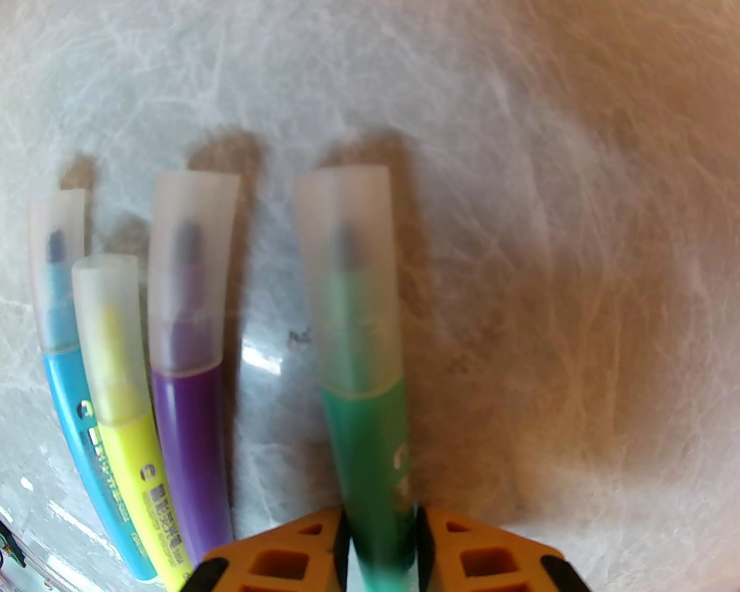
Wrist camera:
**Question:** Seen from the reverse side of a transparent slide of this photo, which side of the teal pen @ (343, 204) is the cap @ (193, 204) on: left or right?
**Answer:** right

**Question:** To spot the cap @ (193, 204) near the beginning of an edge-to-edge sweep of the photo, should the sweep begin at the right or left edge?
**Answer:** left

**Question:** Suppose the teal pen @ (343, 204) leans over sideways onto the yellow pen @ (104, 280). Which side of the teal pen @ (343, 204) should be propped, left or right, camera's view?
**Answer:** left

